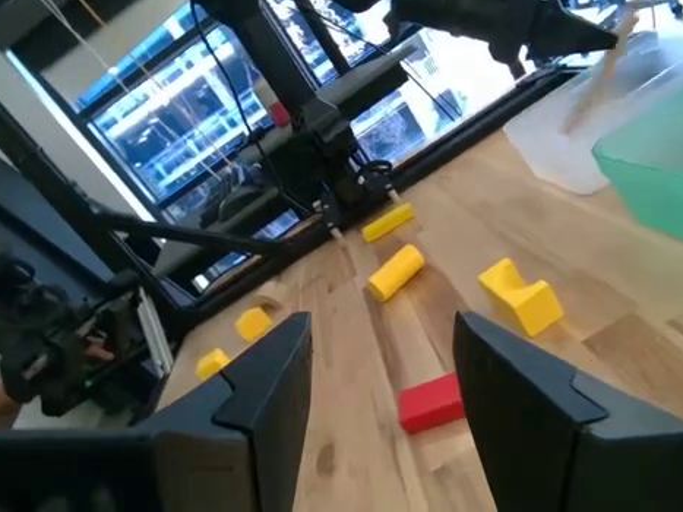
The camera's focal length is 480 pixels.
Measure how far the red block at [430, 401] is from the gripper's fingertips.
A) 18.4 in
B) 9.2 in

B

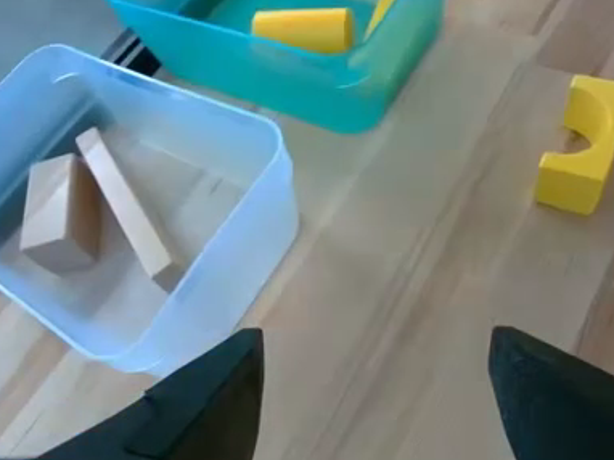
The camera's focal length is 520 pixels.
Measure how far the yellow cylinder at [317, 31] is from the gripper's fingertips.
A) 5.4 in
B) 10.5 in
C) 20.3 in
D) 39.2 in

B

